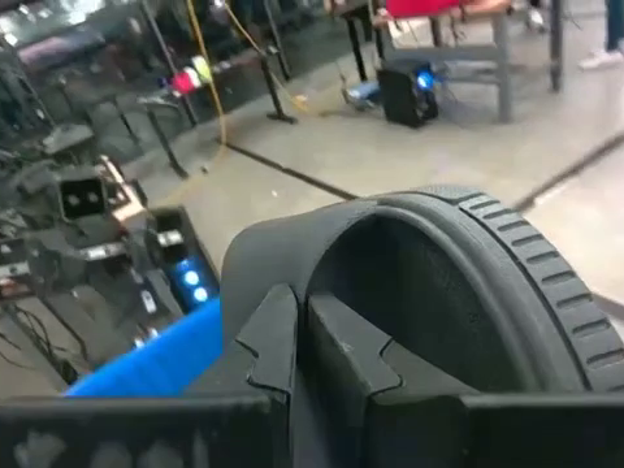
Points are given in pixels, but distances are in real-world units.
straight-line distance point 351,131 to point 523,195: 190 centimeters.
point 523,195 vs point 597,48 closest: Point 523,195.
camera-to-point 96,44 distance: 437 centimeters.
